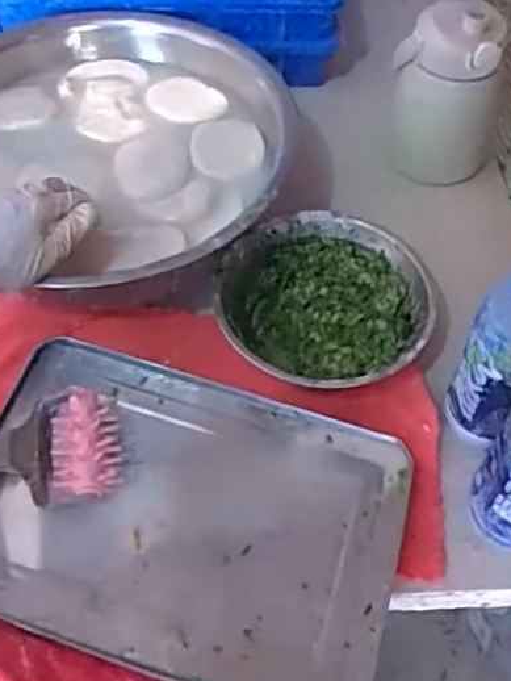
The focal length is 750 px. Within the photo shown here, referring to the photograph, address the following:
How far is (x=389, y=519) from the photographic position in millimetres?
598

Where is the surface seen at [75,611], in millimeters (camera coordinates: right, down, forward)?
(-131, 198, 553)

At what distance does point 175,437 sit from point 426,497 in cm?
21.3

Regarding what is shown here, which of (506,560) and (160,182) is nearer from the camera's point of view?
(506,560)

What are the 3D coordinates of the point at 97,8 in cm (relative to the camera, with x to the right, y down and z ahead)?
(-17.7, -37.2, 82.9)

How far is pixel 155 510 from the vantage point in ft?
1.981

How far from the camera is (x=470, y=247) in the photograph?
105.4cm

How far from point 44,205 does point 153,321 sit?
16.3cm

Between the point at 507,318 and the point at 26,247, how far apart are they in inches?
14.04

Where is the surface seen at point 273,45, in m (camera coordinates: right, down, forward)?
(0.022, -0.352, 0.884)

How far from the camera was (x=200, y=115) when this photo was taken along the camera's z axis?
79.4 cm

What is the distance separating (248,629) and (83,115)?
1.767ft

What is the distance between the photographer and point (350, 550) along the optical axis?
1.909 ft

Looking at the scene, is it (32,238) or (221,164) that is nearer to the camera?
(32,238)

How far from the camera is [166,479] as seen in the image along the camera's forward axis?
2.029 feet

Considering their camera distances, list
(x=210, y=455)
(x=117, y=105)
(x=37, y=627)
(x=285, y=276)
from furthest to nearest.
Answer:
1. (x=117, y=105)
2. (x=285, y=276)
3. (x=210, y=455)
4. (x=37, y=627)

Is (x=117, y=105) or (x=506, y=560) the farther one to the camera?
(x=117, y=105)

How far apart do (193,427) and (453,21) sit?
45.8 cm

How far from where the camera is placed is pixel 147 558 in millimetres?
583

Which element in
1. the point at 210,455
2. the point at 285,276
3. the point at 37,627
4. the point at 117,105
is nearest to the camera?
the point at 37,627

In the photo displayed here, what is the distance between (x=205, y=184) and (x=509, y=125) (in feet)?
2.851

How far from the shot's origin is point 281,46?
88.7 centimetres

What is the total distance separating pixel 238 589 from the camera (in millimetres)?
567
